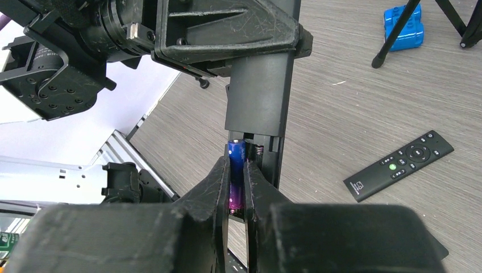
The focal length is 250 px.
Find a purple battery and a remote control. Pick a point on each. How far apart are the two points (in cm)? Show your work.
Purple battery: pixel (236, 145), depth ≈ 13.6 cm
Remote control: pixel (429, 148), depth ≈ 35.1 cm
Offset in the image plane ≈ 27.3 cm
Depth offset = 35.1 − 13.6 = 21.5 cm
Total distance = √(offset in the image plane² + depth offset²) = √(27.3² + 21.5²) = 34.7 cm
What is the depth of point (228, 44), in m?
0.143
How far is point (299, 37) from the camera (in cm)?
13.3
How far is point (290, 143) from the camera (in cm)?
46.9
